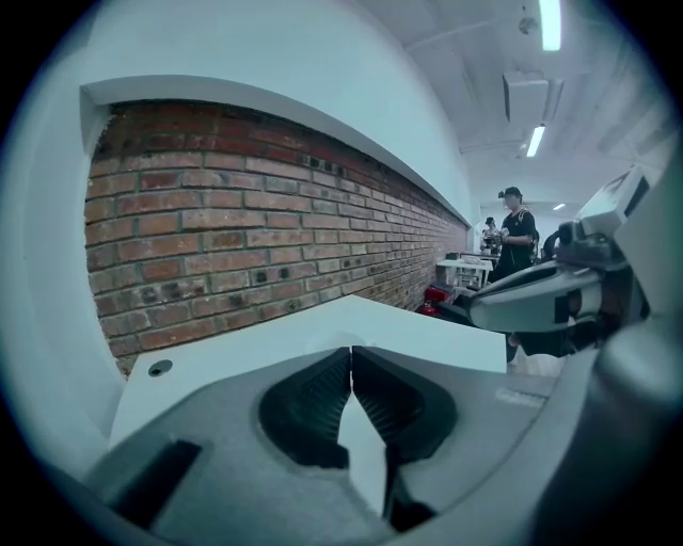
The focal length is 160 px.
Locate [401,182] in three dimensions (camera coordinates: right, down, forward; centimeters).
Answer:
(39.8, -62.6, 100.4)

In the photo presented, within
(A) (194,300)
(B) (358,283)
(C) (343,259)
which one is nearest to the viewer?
(A) (194,300)

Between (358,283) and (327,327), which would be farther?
(358,283)

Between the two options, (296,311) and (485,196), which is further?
(485,196)

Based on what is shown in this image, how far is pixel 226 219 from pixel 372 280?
71.2 cm

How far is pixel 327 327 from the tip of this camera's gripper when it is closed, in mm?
385

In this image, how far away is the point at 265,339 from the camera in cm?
39.8

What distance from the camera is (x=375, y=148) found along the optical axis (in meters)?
0.612

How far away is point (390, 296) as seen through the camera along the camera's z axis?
1016 millimetres

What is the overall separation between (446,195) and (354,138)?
132.1 centimetres

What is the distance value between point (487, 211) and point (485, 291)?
17.274 feet

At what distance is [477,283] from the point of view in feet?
4.866

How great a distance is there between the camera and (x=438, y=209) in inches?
63.61

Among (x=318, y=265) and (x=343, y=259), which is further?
(x=343, y=259)

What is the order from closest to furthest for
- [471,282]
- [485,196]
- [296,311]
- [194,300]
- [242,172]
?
[194,300] → [242,172] → [296,311] → [471,282] → [485,196]

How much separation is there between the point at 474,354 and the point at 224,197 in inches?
29.90

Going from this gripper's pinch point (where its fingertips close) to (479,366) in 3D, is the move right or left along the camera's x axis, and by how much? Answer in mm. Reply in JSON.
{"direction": "right", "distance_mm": 282}

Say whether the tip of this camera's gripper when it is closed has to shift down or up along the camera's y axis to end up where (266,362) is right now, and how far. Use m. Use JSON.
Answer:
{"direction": "down", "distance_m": 0.151}

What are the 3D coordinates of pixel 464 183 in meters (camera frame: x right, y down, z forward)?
(2.208, -1.633, 2.338)

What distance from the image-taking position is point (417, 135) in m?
0.857

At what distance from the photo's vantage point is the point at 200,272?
0.347 meters

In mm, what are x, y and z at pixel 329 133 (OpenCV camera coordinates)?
(-58, -530, 501)

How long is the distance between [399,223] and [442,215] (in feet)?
3.890

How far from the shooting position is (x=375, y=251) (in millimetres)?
856

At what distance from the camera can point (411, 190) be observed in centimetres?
111.0

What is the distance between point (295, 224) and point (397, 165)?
68.0 centimetres

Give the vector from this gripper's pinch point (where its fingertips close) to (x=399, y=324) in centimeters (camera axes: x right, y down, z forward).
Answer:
(16.0, 10.7, 35.5)
